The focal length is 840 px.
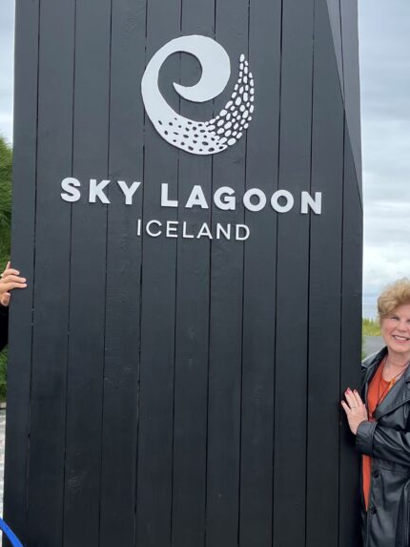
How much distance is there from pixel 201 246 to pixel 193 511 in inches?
43.8

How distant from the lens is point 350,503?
12.1 ft

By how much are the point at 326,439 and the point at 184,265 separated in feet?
3.23

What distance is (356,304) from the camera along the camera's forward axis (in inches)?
146

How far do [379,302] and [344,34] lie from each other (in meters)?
1.20

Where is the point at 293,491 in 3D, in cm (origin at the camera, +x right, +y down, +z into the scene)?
(38, 94, 364)

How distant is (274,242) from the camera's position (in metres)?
3.64

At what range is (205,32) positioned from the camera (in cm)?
357

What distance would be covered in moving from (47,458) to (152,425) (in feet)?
1.46

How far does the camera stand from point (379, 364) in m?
3.75

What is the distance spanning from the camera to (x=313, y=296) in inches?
144

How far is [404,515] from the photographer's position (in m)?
3.39

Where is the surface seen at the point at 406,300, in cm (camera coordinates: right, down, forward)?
(85, 11, 354)

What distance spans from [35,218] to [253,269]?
0.94 metres

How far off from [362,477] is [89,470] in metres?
1.19

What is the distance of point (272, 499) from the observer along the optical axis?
3617 mm

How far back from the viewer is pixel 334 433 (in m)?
3.67

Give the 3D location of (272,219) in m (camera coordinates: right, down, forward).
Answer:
(0.29, -0.23, 3.63)
